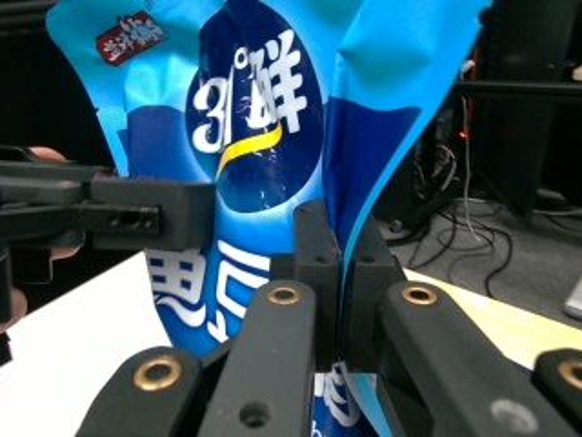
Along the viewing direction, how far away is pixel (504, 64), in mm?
About 1547 mm.

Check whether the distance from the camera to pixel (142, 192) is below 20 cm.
Yes.

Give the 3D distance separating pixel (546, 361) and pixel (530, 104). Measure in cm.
About 162.9 cm.

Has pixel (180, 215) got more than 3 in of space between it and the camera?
Yes.

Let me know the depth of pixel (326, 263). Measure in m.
About 0.080 m.

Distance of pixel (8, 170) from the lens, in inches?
About 6.0 in.

